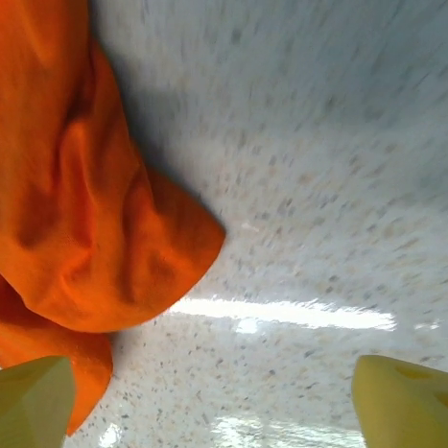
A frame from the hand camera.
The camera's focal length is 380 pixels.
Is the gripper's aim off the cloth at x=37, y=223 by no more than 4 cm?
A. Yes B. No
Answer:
B.
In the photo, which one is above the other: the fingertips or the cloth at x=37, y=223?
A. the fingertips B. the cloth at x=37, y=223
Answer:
B.
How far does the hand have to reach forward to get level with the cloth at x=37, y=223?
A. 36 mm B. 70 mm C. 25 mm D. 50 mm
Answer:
B.
